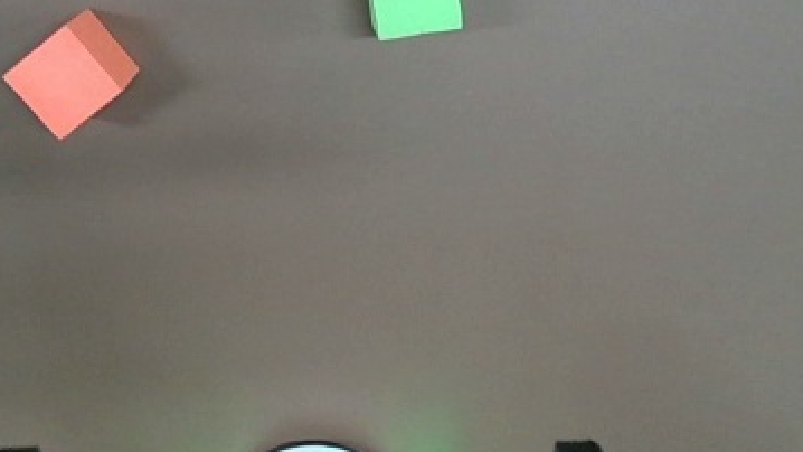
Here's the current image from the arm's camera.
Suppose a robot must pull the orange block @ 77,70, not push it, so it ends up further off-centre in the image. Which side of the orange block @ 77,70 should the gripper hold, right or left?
left
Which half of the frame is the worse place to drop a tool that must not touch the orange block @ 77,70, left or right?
left
